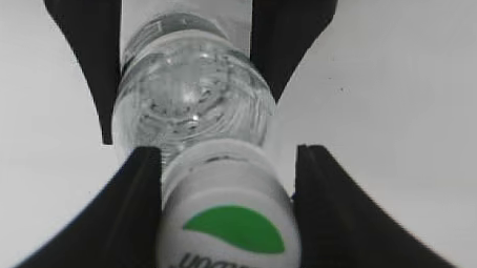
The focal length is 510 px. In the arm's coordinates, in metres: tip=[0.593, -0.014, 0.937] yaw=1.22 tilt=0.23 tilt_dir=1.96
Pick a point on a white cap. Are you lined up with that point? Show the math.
White cap: pixel (226, 247)
Spot straight below the gripper: (230, 187)
Error right in the image ≈ -0.004 m
Error up in the image ≈ -0.003 m
Image right, in the arm's axes = (cos(yaw), sin(yaw)) = (cos(1.22), sin(1.22)) = (0.344, 0.939)
Image up, in the arm's axes = (-sin(yaw), cos(yaw)) = (-0.939, 0.344)
Move = error right * image right + error up * image up = -0.004 * (0.344, 0.939) + (-0.003) * (-0.939, 0.344) = (0.001, -0.005) m
Goal = tip + move = (0.593, -0.014) + (0.001, -0.005) = (0.594, -0.019) m
Length of the move = sqrt(0.001^2 + (-0.005)^2) = 0.005 m
Lined up (within 0.02 m)? 0.005 < 0.02, so yes
